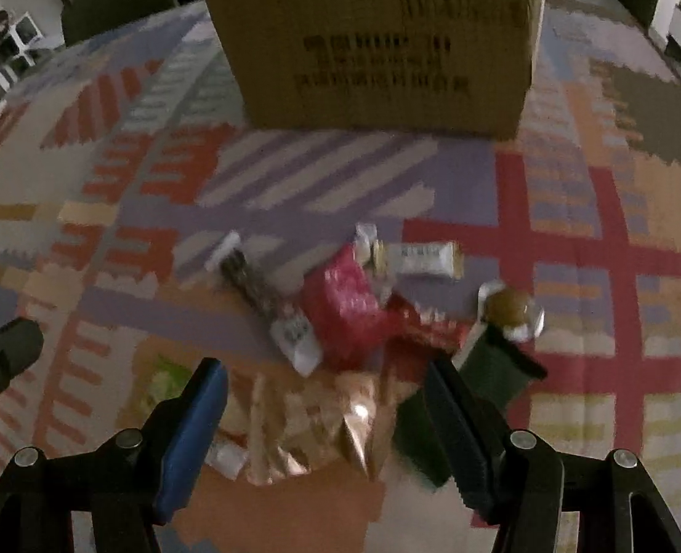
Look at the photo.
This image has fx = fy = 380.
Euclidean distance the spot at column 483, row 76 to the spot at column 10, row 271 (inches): 19.8
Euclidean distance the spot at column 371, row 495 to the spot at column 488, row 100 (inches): 10.8
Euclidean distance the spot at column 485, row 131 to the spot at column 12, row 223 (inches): 21.4
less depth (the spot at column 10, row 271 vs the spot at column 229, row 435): spot at column 229, row 435
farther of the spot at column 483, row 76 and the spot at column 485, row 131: spot at column 485, row 131
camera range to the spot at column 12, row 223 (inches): 13.7
